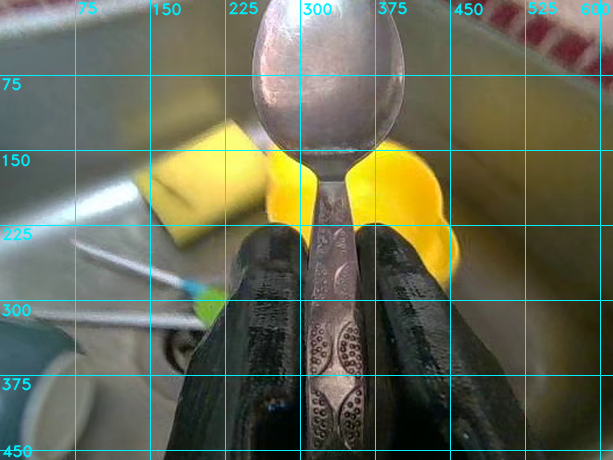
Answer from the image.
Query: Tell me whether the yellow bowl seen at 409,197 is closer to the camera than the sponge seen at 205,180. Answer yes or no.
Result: Yes.
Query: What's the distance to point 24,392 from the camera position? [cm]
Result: 21.0
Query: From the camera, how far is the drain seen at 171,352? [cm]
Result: 29.2
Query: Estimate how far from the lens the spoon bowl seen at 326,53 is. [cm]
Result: 11.2
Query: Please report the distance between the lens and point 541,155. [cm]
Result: 25.0
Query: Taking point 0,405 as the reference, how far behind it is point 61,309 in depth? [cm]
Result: 10.2
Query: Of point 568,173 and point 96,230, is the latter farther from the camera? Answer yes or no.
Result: Yes.
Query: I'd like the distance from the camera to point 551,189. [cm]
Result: 25.4
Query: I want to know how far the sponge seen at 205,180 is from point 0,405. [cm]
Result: 18.5
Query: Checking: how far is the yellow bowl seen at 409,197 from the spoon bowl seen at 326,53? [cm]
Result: 18.9
